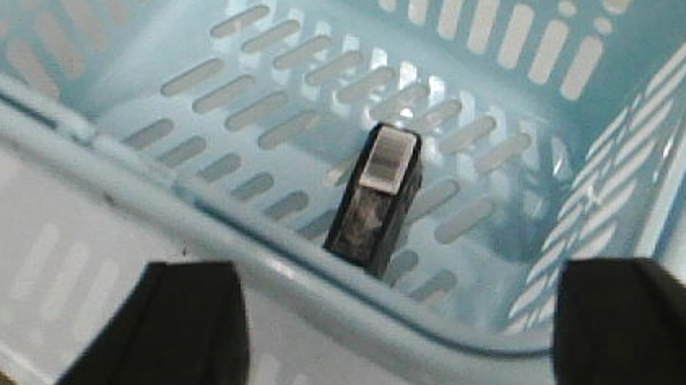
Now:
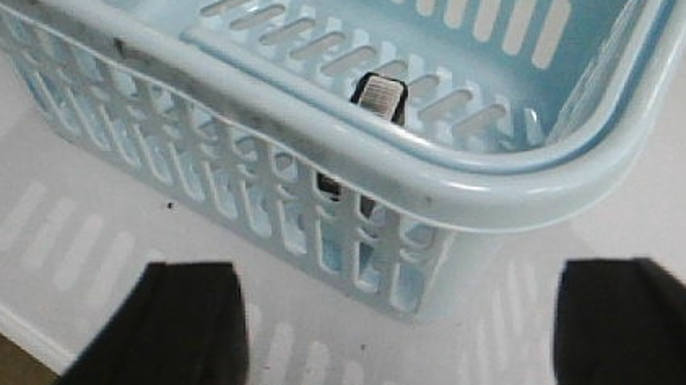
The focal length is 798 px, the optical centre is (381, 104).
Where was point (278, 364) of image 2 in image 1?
out of view
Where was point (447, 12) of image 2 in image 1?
[470, 37]
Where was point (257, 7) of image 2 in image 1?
[270, 24]
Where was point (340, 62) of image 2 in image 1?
[357, 86]
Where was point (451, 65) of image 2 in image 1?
[474, 88]
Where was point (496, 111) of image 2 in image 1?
[521, 140]
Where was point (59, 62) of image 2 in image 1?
hidden
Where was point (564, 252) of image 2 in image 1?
hidden
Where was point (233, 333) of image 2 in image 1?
on the gripper
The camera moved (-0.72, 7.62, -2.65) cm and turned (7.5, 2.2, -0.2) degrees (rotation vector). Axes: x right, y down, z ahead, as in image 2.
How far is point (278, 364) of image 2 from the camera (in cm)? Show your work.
Same point in image 1: out of view, so can't triangulate
Depth ≈ 37.8 cm
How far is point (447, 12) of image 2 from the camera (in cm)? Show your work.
Same point in image 1: (470, 37)
Lens distortion: small
With the camera's turn undone = (470, 37) rotated by (-7.5, -2.2, 0.2) degrees = (439, 142)
Disparity in y = 142 − 12 = 130 px
Pixels from centre = 142 − 104 = 38 px
Depth = (focal length × move down − pixels from centre × move ahead) / disparity = (798 × 7.62 − 38 × (-2.65)) / 130 = (6080.76 − (-100.7)) / 130 = 6181.46 / 130 = 47.5 cm
